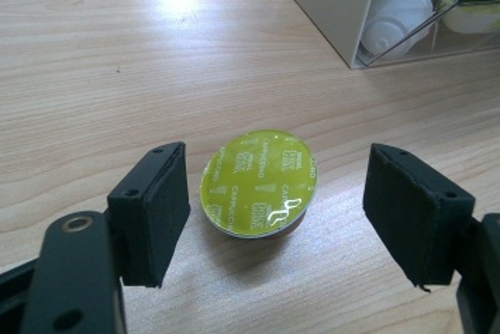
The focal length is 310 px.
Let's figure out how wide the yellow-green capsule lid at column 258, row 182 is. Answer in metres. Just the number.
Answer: 0.046
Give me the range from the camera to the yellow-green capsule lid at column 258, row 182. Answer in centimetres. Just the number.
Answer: 12.4
